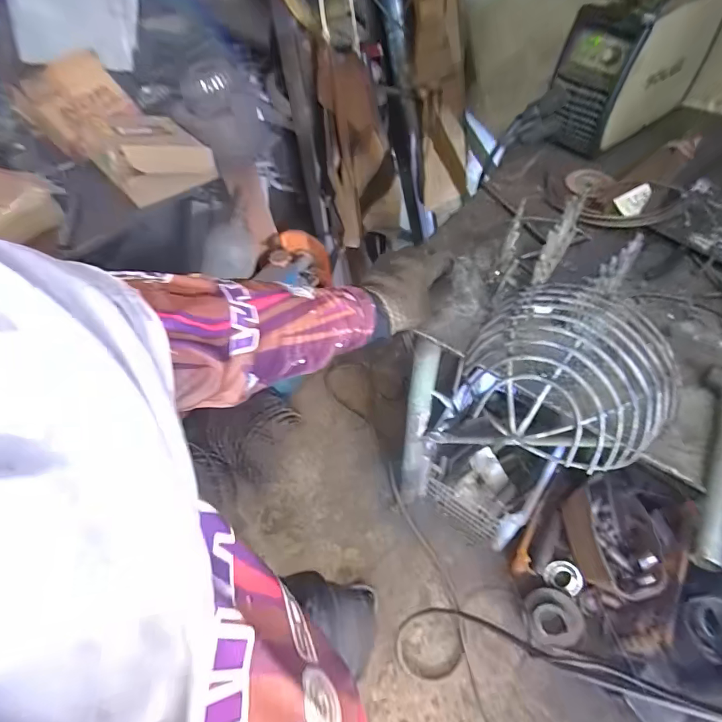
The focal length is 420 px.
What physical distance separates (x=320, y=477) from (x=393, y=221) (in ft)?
2.983

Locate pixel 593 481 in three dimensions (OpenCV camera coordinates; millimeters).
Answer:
(618, 316, 1112)

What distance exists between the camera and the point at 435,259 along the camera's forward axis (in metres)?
0.563

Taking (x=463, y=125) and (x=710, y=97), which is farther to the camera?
(x=463, y=125)

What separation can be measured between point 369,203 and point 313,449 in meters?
0.863

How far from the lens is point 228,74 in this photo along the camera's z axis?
105.5 cm

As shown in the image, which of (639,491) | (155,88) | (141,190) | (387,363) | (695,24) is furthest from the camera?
(387,363)

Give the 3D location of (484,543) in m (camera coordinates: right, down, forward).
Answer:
(0.351, 0.512, 1.207)

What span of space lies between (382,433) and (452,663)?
0.663 meters

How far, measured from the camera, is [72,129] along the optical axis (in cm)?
105.3

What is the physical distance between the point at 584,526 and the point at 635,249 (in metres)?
0.831

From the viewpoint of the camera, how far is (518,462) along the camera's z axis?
1.232 meters

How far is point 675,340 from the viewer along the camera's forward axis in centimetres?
55.9

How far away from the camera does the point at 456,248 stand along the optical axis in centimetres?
65.8

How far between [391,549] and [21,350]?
1248 mm

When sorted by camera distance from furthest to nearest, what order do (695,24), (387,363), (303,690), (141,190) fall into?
1. (387,363)
2. (141,190)
3. (695,24)
4. (303,690)

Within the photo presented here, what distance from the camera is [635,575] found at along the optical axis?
1.019 m

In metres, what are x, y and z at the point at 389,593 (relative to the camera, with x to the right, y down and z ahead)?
(0.081, 0.637, 1.200)

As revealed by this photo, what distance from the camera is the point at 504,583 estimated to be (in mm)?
1136

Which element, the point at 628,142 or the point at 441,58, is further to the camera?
the point at 441,58

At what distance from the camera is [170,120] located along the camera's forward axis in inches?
44.36

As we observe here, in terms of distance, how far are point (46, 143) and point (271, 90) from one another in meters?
0.598

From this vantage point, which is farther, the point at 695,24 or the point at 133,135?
the point at 133,135
